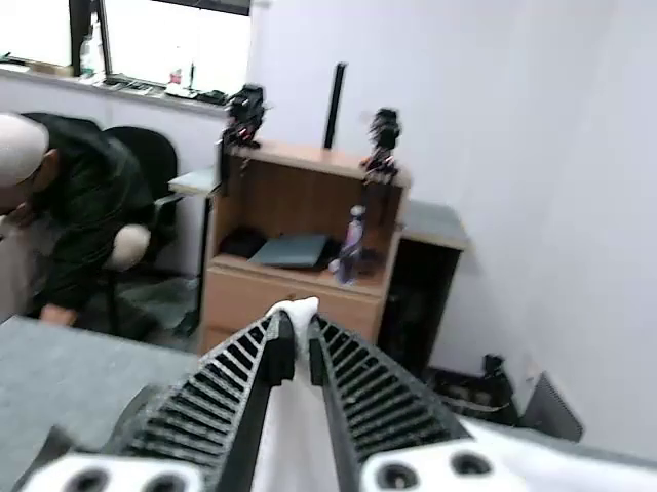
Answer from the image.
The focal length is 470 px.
Input: If you stretched a string from the surface at (388,132) straight to the surface at (66,335), how long would it be, in meters? Just the number.
Output: 0.88
Input: How far apart are the surface at (470,383) and the surface at (139,68) in real space, point to point, in meters? Just the number.
Output: 1.91
Input: How far is the surface at (66,335) from me, looking through this camera, in meters? Just the number.
Output: 0.79
Input: Tell me if the surface at (359,113) is farther away than the surface at (333,203). Yes or no?
Output: Yes.
Input: How far back from the surface at (470,383) is the surface at (139,68) along the optical axis, in meters? Just the number.
Output: 0.28
Input: Pick the farther one: the surface at (388,132) or the surface at (163,119).
Output: surface at (163,119)
